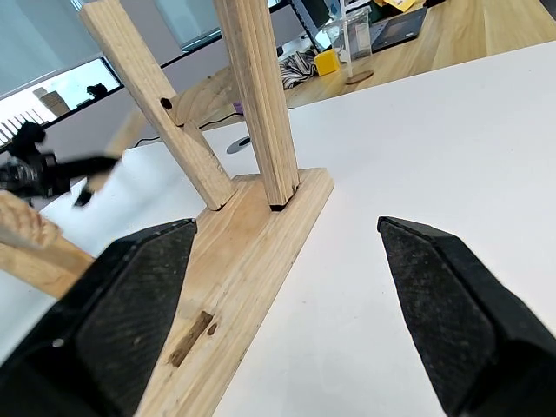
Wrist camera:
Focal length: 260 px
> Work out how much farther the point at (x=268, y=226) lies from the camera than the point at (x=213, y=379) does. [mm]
77
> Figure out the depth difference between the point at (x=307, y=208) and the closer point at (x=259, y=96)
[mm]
54
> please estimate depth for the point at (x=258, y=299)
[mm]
200
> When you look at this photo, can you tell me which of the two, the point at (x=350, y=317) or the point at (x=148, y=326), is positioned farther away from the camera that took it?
point at (x=350, y=317)
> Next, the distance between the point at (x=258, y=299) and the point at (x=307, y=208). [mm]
100
